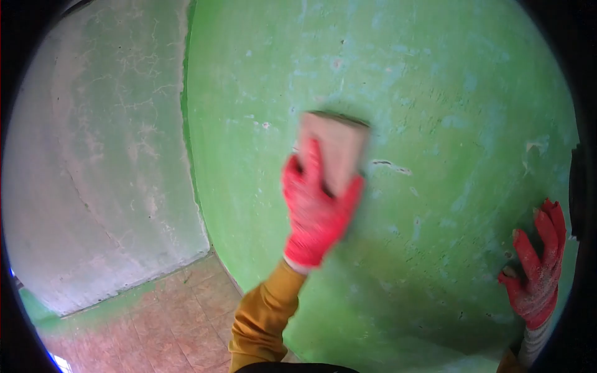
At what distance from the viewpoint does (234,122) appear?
0.511m

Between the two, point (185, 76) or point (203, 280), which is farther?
point (203, 280)

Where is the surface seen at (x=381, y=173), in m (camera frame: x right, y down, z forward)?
(0.120, -0.026, 0.240)

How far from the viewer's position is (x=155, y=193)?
107.9 cm

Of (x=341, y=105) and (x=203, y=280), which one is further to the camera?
(x=203, y=280)

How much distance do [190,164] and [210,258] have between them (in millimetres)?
1189

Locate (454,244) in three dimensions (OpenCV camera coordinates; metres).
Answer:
(0.207, 0.068, 0.174)

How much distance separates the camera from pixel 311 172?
250 millimetres

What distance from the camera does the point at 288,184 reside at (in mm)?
281

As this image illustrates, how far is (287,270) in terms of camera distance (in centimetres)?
26.4

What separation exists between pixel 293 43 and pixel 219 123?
431mm

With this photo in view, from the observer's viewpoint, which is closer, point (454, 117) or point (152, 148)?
point (454, 117)

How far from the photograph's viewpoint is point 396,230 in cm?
24.6

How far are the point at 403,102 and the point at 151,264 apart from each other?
6.764 ft

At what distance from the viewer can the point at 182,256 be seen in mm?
1589

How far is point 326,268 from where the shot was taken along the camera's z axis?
1.350 feet

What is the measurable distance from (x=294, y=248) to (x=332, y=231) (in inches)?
2.44

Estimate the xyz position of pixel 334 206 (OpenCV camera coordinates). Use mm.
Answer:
(53, 19, 243)

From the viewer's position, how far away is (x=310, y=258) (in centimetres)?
25.4

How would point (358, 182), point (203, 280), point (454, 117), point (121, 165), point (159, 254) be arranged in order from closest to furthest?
point (454, 117) → point (358, 182) → point (121, 165) → point (159, 254) → point (203, 280)

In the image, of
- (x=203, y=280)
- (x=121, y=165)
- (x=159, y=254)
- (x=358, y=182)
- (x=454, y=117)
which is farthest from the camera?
(x=203, y=280)

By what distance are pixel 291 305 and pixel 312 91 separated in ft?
1.147

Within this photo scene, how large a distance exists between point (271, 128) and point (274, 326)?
1.251 ft
